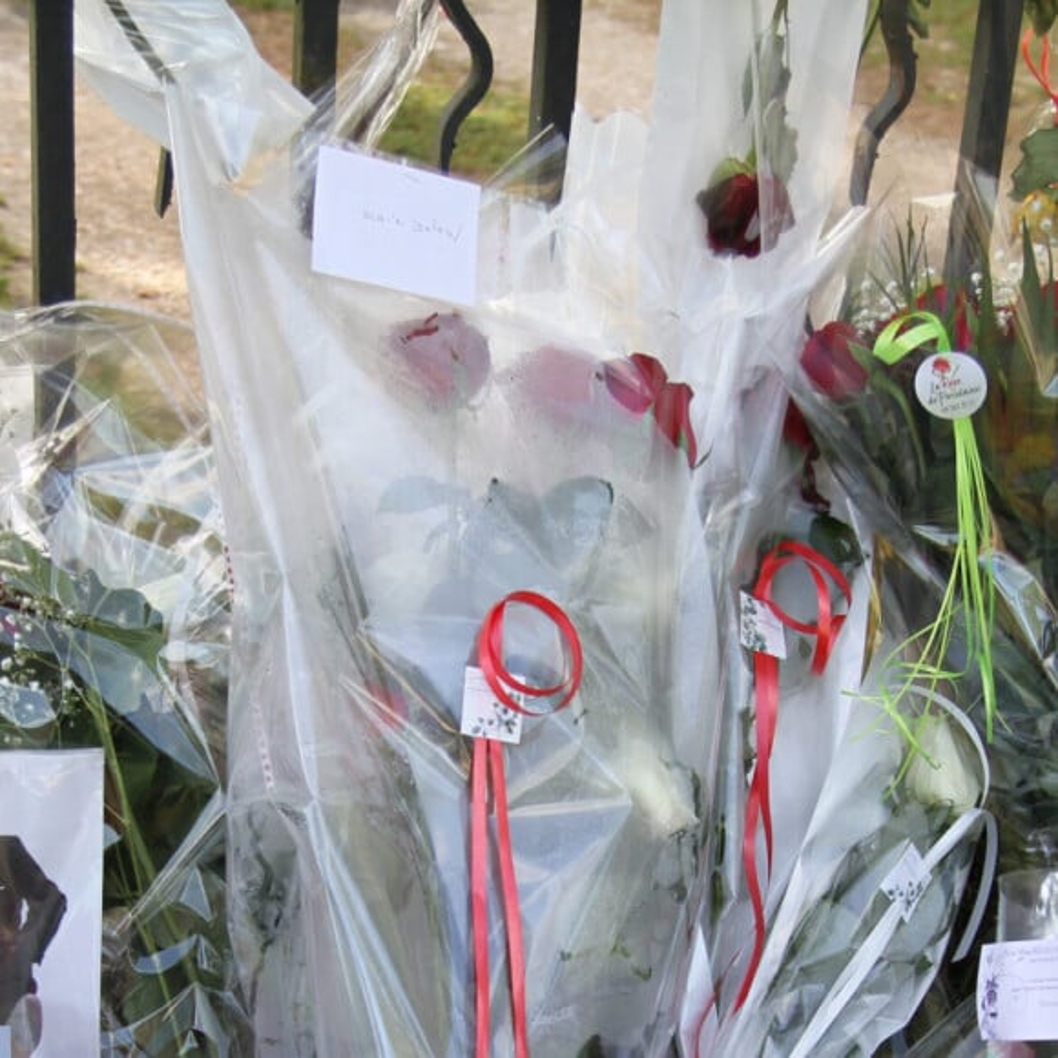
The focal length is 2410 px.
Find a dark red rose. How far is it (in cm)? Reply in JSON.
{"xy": [653, 398], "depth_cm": 154.0}
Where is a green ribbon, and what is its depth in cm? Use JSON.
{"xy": [964, 564], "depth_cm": 151.8}
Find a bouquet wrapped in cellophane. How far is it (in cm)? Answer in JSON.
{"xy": [832, 796], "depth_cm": 150.3}
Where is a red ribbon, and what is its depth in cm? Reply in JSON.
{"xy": [772, 712], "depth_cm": 152.3}
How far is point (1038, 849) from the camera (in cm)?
150.3
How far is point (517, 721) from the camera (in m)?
1.451
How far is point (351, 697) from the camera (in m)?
1.455
